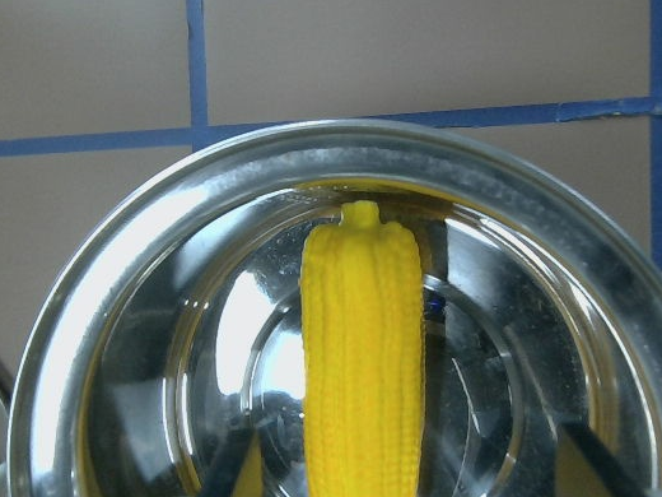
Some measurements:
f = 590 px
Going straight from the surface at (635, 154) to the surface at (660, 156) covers 12 millimetres.
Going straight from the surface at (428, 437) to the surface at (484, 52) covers 194 millimetres.
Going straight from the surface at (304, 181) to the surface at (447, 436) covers 148 millimetres.
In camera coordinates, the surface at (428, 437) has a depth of 279 millimetres.
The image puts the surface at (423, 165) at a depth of 186 millimetres.
